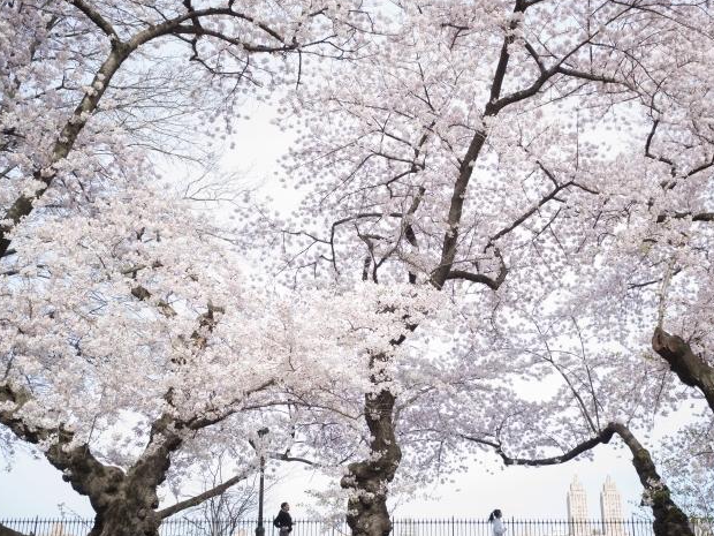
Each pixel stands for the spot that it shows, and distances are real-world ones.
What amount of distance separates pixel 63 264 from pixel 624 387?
12.4 meters

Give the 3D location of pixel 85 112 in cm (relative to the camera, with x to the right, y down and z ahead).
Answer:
(-403, -232, 1127)

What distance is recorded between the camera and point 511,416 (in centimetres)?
1683

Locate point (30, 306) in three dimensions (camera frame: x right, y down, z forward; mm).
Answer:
(-4279, 501, 9953)

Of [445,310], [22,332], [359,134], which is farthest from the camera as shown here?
[359,134]

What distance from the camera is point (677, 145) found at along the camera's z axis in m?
15.6

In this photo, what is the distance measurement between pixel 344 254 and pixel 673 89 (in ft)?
25.3

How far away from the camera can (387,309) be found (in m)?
12.5

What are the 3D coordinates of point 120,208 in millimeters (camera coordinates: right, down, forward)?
(-3523, -893, 11248)

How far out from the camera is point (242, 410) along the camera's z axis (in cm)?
1092

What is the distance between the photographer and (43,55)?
500 inches

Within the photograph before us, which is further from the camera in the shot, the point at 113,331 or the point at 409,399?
the point at 409,399

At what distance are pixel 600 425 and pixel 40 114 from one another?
12.0 metres

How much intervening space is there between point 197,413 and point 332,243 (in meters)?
5.96

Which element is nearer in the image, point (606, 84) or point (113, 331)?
point (113, 331)

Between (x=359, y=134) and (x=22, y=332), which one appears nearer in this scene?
(x=22, y=332)

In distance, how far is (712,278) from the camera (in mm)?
15571

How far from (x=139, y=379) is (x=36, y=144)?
13.5 feet

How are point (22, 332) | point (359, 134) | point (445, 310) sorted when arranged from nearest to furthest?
point (22, 332) < point (445, 310) < point (359, 134)

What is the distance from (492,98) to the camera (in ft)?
41.7

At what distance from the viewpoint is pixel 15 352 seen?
33.8 feet

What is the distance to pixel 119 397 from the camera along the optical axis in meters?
10.2

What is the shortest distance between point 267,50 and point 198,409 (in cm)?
650
